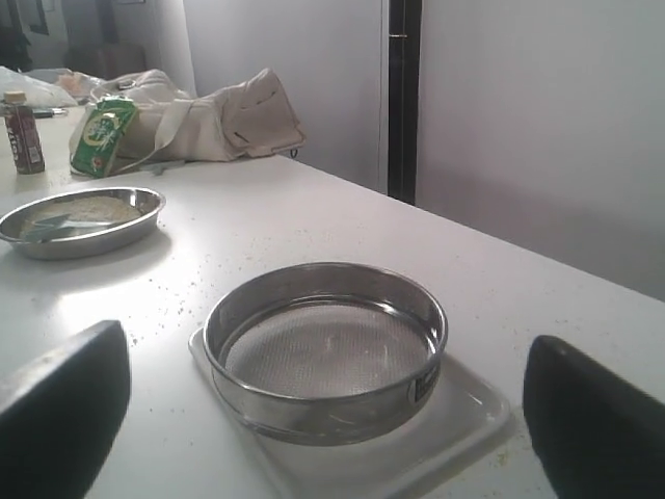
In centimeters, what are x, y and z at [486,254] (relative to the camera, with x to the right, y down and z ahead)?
(21.2, 3.5, 70.1)

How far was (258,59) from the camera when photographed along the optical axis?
2.018m

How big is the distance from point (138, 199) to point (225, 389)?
0.570 m

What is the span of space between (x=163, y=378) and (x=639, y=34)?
0.980 meters

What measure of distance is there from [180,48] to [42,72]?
0.717m

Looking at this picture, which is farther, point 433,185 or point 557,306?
point 433,185

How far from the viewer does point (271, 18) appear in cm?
185.8

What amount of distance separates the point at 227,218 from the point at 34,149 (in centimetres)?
60.7

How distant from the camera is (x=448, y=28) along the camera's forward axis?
4.269 feet

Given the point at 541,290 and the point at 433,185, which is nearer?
the point at 541,290

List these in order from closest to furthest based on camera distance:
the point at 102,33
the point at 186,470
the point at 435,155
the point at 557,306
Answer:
1. the point at 186,470
2. the point at 557,306
3. the point at 435,155
4. the point at 102,33

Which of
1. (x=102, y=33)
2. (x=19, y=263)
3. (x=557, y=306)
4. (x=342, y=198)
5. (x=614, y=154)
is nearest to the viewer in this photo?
(x=557, y=306)

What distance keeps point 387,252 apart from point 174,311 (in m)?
0.295

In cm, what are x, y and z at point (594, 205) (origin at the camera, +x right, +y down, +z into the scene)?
(55.5, -4.8, 108.9)

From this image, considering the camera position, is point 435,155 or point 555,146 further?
point 435,155

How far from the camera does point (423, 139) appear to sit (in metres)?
1.476

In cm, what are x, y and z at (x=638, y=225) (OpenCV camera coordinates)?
(60.7, -0.6, 102.3)

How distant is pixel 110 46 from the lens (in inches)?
127.85

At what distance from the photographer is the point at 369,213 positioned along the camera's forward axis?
861mm

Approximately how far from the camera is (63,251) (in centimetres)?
70.4

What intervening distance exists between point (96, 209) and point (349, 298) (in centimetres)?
52.5

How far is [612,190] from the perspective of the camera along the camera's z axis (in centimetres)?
104.9

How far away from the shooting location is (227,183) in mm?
1047
